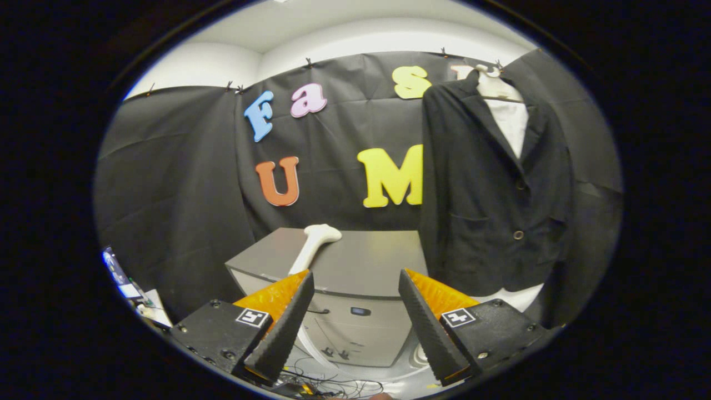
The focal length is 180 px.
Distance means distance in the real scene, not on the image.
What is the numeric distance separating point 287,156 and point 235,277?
0.717 meters

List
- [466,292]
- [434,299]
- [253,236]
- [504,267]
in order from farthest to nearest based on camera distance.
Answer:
1. [253,236]
2. [466,292]
3. [504,267]
4. [434,299]

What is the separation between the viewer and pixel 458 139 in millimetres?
326

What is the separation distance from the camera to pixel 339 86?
2.332 feet

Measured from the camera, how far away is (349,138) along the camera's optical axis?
0.794 metres

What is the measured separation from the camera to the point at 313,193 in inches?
35.41

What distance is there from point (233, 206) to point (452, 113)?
1.225 metres

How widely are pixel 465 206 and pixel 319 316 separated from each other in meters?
0.460

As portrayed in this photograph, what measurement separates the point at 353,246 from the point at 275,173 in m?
0.685

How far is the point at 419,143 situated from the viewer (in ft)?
2.464

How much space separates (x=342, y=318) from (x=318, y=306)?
2.65 inches

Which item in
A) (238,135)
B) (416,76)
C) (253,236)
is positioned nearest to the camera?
(416,76)

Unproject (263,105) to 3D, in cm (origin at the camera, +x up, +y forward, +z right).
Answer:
(67.3, 79.1, -58.5)

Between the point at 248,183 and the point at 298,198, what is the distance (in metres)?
0.372

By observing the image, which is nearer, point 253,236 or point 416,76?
point 416,76

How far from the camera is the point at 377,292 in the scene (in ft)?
0.991

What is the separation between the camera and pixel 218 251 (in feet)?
2.606

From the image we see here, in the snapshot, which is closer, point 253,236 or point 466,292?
point 466,292

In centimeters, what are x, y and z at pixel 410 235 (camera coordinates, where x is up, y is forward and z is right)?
(-11.9, 55.8, 16.3)

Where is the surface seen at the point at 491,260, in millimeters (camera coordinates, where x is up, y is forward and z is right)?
(-159, 325, 319)

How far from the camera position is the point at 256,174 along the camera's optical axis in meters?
0.948

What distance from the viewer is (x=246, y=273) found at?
0.375 metres
